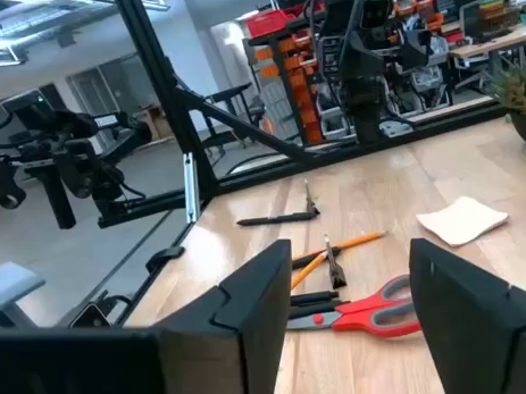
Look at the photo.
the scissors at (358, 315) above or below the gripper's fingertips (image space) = below
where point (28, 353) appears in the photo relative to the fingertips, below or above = below
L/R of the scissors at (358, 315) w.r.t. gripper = right
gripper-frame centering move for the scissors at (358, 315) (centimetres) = right 3.1 / down 16.2
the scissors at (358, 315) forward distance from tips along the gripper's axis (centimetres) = 17.1
